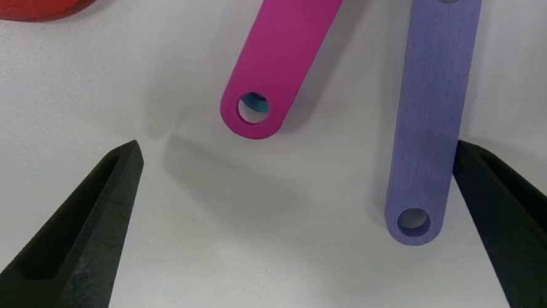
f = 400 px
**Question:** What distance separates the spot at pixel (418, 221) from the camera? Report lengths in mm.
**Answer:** About 134 millimeters.

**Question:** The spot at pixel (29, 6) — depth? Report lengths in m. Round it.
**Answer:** The spot at pixel (29, 6) sits about 0.12 meters away.

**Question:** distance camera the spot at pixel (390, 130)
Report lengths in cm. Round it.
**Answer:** Maybe 13 centimeters.

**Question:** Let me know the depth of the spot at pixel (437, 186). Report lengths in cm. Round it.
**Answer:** 13 centimeters or so.

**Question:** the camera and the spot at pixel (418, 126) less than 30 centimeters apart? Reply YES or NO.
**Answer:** YES

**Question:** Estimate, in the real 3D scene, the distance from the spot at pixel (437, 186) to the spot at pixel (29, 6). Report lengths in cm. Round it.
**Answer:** Approximately 13 centimeters.

